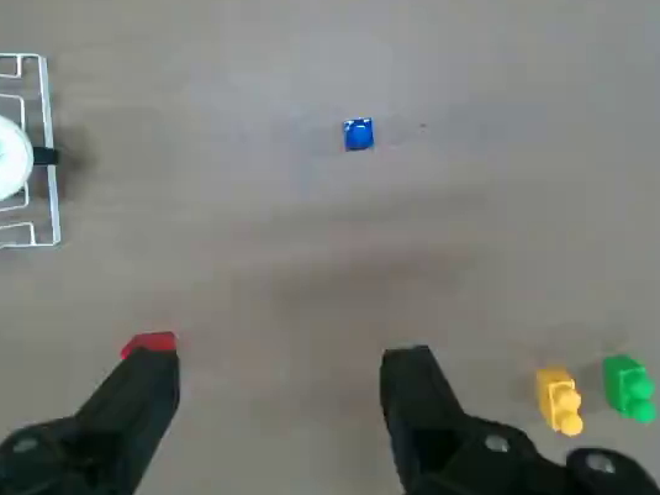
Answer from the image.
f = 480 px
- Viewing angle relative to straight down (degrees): 13
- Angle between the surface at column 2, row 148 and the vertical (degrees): 53
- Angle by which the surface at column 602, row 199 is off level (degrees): 0
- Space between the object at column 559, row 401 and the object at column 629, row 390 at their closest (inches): 2
